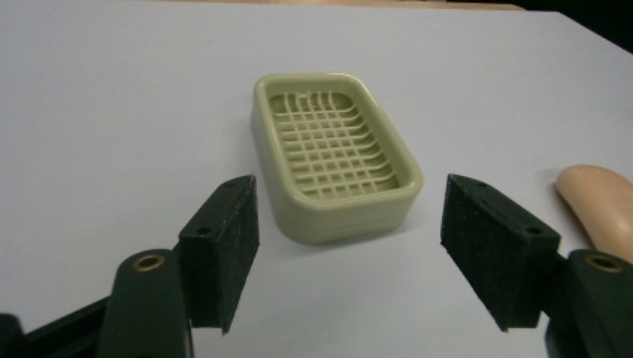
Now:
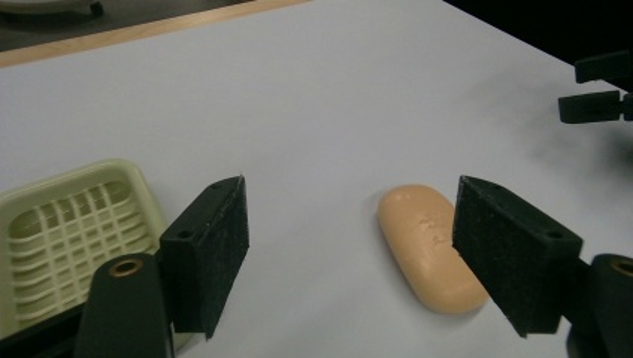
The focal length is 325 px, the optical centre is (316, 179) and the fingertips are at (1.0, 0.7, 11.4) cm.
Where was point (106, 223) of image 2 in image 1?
[335, 120]
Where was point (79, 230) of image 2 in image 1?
[315, 119]
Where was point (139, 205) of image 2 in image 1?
[365, 113]
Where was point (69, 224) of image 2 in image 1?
[306, 113]
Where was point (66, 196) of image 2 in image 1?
[305, 92]
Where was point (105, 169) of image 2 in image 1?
[336, 80]
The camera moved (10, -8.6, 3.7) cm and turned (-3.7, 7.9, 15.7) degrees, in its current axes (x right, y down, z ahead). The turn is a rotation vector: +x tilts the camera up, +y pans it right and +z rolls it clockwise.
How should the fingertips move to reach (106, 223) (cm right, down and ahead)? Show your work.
Same point in image 1: (335, 120)
Lens distortion: small
With the camera's turn undone = (335, 120) rotated by (3.7, -7.9, -15.7) degrees = (271, 101)
Disparity in x = 271 - 106 = 165 px
Pixels from centre = 271 - 316 = -45 px
Depth = (focal length * move right - pixels from centre * move ahead) / disparity = (325 * 10 - (-45) * 3.7) / 165 = (3250 - (-166.5)) / 165 = 3416.5 / 165 = 20.7 cm
Right of the camera = (x - centre x) * depth / focal length = (106 - 316) * 20.7 / 325 = -13.4 cm
Down from the camera = (y - centre y) * depth / focal length = (223 - 179) * 20.7 / 325 = 2.8 cm
From the fingertips = (right, down, depth) - fingertips = (-13.4, 2.8, 20.7) - (1.0, 0.7, 11.4) = (-14.4, 2.1, 9.3) cm
Would closing now pinch that exact spot? no
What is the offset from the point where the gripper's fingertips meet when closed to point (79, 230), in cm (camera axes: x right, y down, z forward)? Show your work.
Same point in image 1: (315, 119)
Lens distortion: small
With the camera's turn undone = (315, 119) rotated by (3.7, -7.9, -15.7) degrees = (250, 105)
Disparity in x = 250 - 79 = 171 px
Pixels from centre = 250 - 316 = -66 px
Depth = (focal length * move right - pixels from centre * move ahead) / disparity = (325 * 10 - (-66) * 3.7) / 171 = (3250 - (-244.2)) / 171 = 3494.2 / 171 = 20.4 cm
Right of the camera ~ -15.0 cm
Down from the camera ~ 3.3 cm
From the fingertips = (right, down, depth) - fingertips = (-15.0, 3.3, 20.4) - (1.0, 0.7, 11.4) = (-16.0, 2.6, 9.0) cm
Would closing now pinch that exact spot? no
